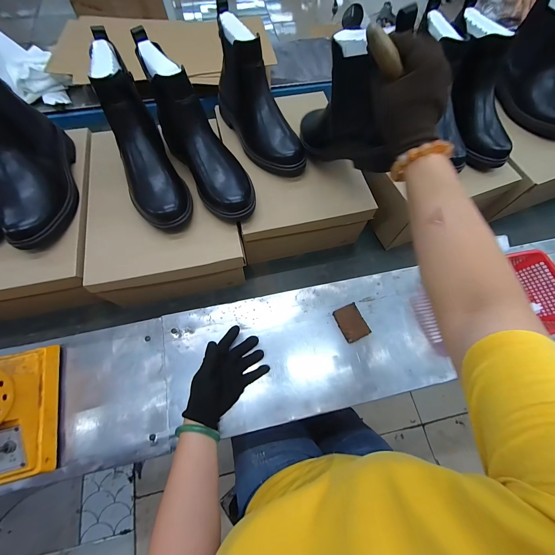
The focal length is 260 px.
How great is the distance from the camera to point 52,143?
0.459 meters

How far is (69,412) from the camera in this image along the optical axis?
0.449 m

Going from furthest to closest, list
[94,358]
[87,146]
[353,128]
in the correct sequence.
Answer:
1. [87,146]
2. [94,358]
3. [353,128]

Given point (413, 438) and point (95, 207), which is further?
point (413, 438)

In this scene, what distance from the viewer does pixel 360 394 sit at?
0.466m

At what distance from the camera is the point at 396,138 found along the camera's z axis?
11.68 inches

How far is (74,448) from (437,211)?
63.5 centimetres

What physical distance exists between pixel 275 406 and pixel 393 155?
42.0 cm

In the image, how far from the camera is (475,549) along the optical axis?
0.497ft

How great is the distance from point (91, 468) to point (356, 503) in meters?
0.436

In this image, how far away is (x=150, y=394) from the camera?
0.454 metres

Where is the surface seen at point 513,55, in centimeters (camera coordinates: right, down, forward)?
(51.4, -48.4, 56.7)

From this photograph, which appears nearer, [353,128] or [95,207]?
[353,128]

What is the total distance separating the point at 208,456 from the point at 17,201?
1.613 ft

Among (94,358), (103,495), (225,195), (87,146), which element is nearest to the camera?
(225,195)

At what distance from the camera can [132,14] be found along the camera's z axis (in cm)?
162.7

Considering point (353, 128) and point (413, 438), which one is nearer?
point (353, 128)

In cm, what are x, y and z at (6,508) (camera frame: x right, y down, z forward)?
(-104.3, 89.2, 100.2)

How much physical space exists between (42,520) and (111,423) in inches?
43.69

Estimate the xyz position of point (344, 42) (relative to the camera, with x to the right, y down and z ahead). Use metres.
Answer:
(0.084, -0.296, 0.328)

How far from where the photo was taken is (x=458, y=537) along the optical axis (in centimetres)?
16.1

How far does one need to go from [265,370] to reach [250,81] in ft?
1.640

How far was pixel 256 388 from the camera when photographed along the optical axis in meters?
0.464
